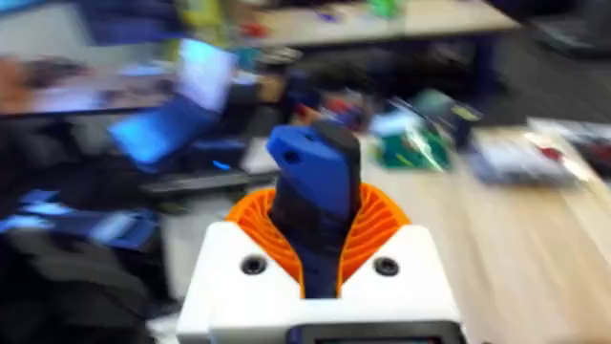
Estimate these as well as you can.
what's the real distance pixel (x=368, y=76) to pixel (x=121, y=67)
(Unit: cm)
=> 177.5
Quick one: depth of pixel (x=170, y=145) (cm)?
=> 102.6
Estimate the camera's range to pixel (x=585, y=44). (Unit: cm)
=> 283.1
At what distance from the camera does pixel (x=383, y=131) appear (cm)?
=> 94.7
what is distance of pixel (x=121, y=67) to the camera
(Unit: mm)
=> 2038
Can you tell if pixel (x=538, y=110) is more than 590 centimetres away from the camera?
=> nope
